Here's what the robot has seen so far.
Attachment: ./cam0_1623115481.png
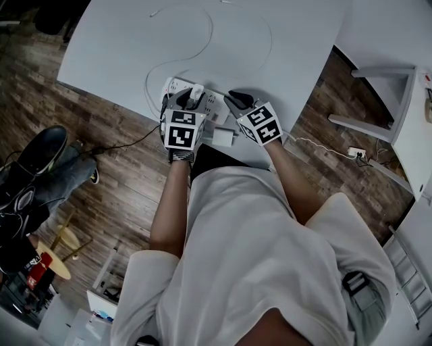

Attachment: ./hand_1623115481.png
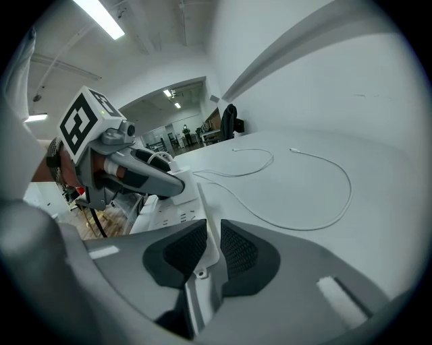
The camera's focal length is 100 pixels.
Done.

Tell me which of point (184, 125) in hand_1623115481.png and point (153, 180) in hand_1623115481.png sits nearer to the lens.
point (153, 180) in hand_1623115481.png

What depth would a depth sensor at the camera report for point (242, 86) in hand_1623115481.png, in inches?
54.6 inches

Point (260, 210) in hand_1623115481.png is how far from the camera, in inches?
5.7 inches

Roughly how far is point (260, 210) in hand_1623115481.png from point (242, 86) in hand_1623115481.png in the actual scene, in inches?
77.3 inches

